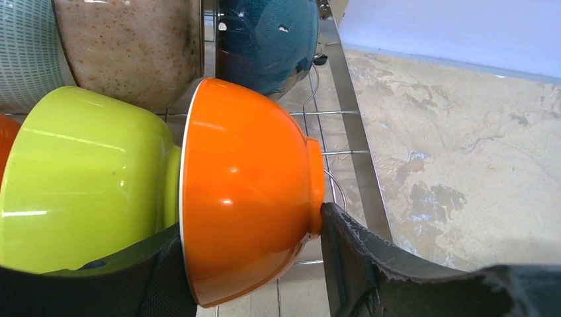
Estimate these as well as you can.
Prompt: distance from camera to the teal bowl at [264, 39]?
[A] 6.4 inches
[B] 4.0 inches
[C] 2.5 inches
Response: [A] 6.4 inches

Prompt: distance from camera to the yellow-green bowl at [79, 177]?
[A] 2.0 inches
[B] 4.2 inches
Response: [B] 4.2 inches

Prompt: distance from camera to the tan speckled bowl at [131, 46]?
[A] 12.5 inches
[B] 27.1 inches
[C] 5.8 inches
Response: [C] 5.8 inches

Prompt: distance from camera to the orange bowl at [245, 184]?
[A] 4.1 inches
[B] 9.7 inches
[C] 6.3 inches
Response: [A] 4.1 inches

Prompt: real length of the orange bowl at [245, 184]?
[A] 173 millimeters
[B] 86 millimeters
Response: [B] 86 millimeters

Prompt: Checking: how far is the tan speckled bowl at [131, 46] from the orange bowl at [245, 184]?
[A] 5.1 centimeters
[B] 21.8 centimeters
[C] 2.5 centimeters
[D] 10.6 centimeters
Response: [D] 10.6 centimeters

